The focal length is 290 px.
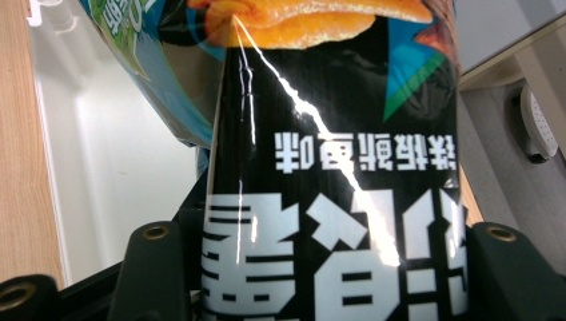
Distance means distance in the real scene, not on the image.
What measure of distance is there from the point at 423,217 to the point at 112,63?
0.993 ft

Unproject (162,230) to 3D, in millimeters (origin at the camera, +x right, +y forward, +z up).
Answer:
(-31, 74, -18)

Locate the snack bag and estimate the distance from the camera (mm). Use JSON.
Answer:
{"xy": [334, 161], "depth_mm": 59}

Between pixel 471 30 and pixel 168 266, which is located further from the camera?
pixel 471 30

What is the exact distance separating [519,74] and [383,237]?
1.875 m

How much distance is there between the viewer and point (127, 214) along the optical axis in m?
0.245

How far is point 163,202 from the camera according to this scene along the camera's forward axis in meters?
0.259

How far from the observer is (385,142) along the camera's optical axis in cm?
6.1

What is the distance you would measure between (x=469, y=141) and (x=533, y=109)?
0.413 metres

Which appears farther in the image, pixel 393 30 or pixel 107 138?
pixel 107 138

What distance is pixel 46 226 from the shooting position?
22.3 centimetres

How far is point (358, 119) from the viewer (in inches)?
2.38

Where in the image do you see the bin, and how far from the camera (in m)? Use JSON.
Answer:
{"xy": [114, 166], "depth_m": 0.251}

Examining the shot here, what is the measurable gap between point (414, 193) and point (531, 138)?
1851mm

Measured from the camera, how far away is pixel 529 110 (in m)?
1.427

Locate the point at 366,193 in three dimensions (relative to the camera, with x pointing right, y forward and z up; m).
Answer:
(0.017, 0.060, -0.007)

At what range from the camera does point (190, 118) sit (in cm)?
8.8

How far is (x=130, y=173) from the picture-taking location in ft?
0.837
